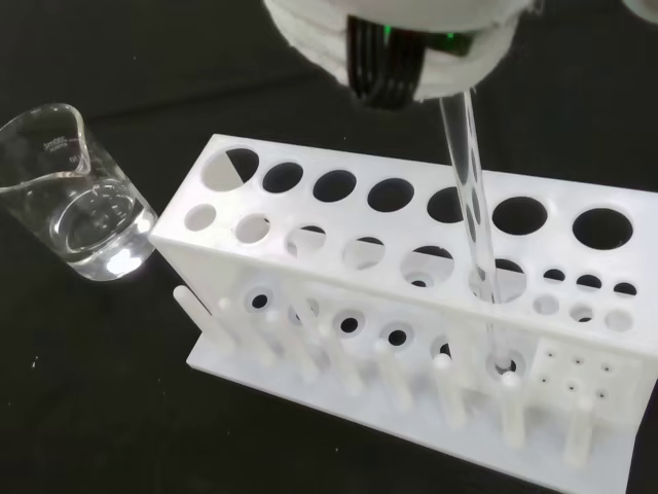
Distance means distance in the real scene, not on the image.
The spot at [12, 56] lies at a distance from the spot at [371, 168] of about 48.2 cm.
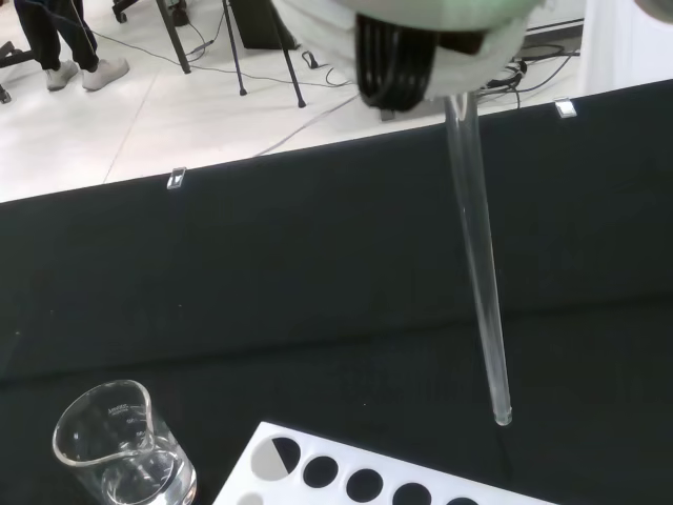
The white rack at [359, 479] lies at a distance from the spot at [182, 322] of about 31.2 cm.
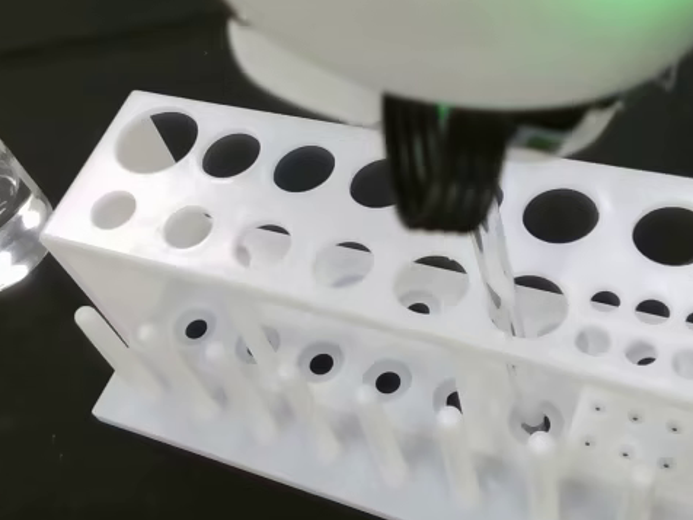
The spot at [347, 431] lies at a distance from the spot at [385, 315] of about 9.1 cm.
